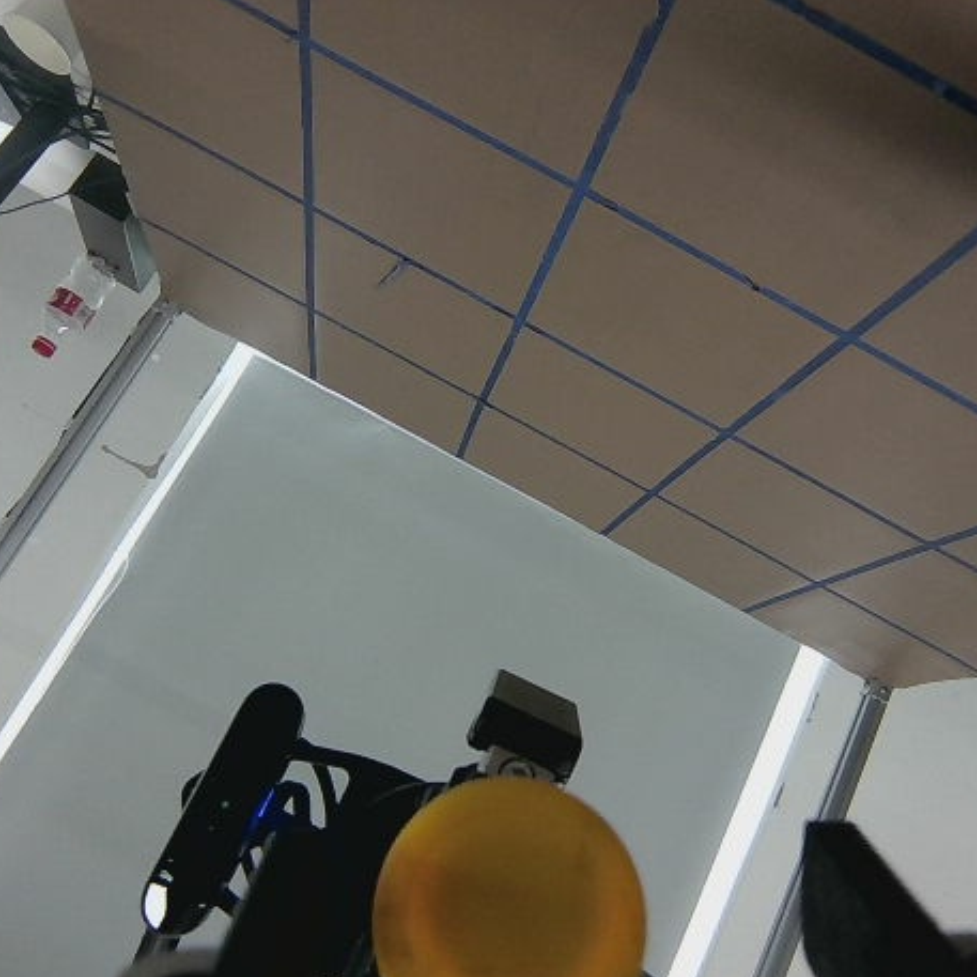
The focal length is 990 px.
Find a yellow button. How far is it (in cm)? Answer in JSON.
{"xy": [507, 916], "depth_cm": 14.4}
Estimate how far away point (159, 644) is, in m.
2.472
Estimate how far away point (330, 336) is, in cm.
126.4
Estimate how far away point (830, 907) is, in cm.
13.9
